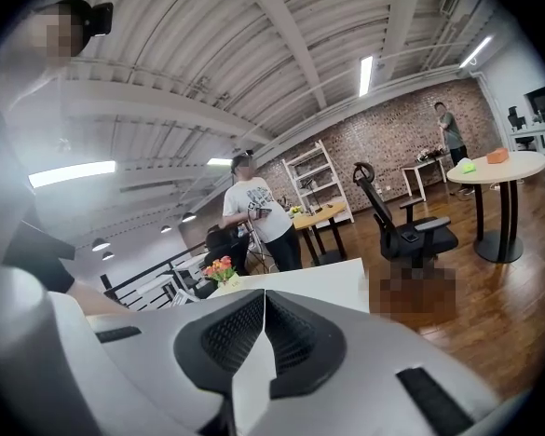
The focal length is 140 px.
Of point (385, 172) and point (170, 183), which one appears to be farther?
point (170, 183)

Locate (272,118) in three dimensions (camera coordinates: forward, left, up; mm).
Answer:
(2880, -20, 2319)

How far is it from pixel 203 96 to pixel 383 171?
4.06 metres

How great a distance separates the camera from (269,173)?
4098 millimetres

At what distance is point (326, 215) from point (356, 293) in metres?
1.31

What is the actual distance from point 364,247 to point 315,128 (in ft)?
10.23

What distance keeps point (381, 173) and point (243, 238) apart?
3641 millimetres

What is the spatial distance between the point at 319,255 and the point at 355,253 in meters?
0.58

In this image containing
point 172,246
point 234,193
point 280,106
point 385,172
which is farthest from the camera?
point 172,246

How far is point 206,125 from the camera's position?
1771 mm

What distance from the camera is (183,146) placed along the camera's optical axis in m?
2.36

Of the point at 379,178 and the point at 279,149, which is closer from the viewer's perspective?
the point at 379,178

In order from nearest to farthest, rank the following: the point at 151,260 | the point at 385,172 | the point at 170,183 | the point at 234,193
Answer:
the point at 234,193 < the point at 385,172 < the point at 170,183 < the point at 151,260

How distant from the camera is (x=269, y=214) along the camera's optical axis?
122.2 cm

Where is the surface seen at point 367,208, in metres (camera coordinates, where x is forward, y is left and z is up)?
(3.310, -2.484, 0.247)

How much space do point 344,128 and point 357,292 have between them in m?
3.97

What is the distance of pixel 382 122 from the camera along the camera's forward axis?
2.58 m

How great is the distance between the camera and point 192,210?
4796 millimetres

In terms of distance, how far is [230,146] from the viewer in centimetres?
325.4

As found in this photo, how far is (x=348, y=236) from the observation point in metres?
2.48

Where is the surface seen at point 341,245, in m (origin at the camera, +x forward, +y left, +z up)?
(1.886, -0.980, -0.391)

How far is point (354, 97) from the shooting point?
2357mm

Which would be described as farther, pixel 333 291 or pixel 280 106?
pixel 280 106
